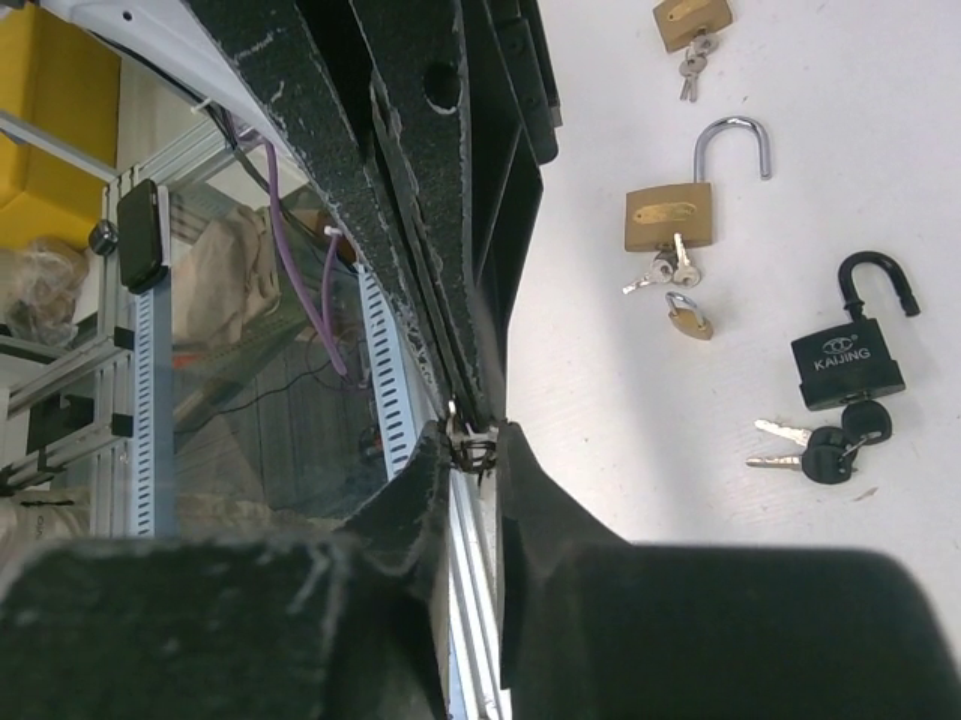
Is the claim 'the black padlock is not on the left side of the photo' correct?
yes
If the black padlock were exchanged with the silver key seen at [685, 276], would the black padlock have to travel rightward in the camera's view?
no
For the shortest reach from an image edge to the silver key seen at [685, 276], should the arm enter from the left or right edge?
right
